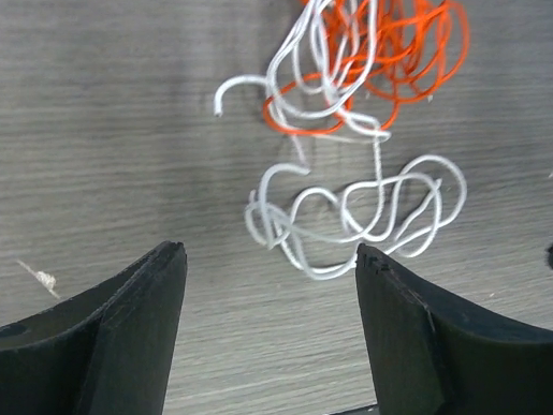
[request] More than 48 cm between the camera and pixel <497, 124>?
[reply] No
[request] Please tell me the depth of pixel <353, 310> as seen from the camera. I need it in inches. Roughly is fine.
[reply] 9 in
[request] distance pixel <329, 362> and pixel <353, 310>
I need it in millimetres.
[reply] 32 mm
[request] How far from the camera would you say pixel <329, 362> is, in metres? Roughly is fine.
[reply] 0.23 m
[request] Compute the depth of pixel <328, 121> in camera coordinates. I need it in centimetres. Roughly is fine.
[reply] 20 cm
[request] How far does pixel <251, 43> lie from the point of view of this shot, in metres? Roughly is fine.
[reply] 0.18 m
